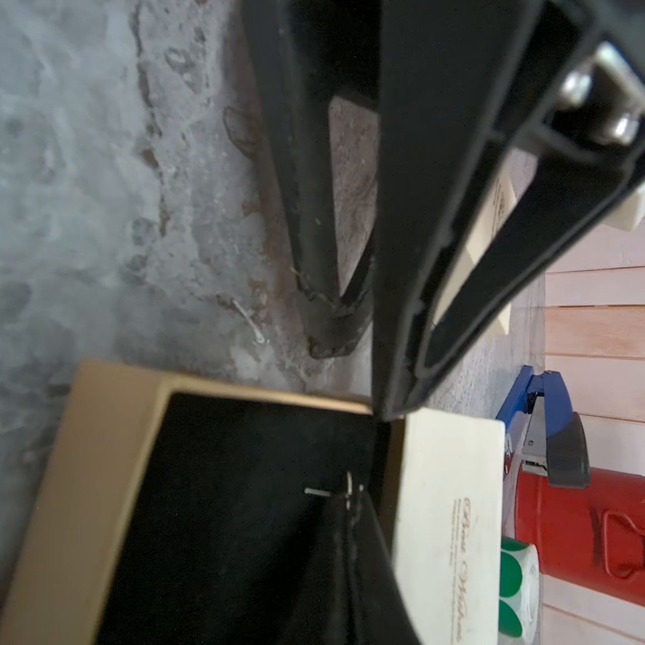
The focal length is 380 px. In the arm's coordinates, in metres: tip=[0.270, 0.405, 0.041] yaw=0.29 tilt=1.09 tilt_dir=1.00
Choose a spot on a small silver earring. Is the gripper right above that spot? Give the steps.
Small silver earring: pixel (318, 492)
Spot straight below the gripper: (277, 494)
Error right in the image ≈ -0.008 m (as if seen from straight overhead; perspective puts the point's pixel right of the landing spot)
Error up in the image ≈ 0.007 m
Image right, in the arm's axes = (cos(yaw), sin(yaw)) = (cos(0.29), sin(0.29)) = (0.958, 0.286)
Image up, in the arm's axes = (-sin(yaw), cos(yaw)) = (-0.286, 0.958)
Move = error right × image right + error up × image up = -0.008 × (0.958, 0.286) + 0.007 × (-0.286, 0.958) = (-0.010, 0.004) m
Target = tip + move = (0.270, 0.405) + (-0.010, 0.004) = (0.260, 0.409) m
Length of the move = √((-0.010)² + 0.004²) = 0.011 m
Lined up (within 0.02 m)? 0.011 < 0.02, so yes
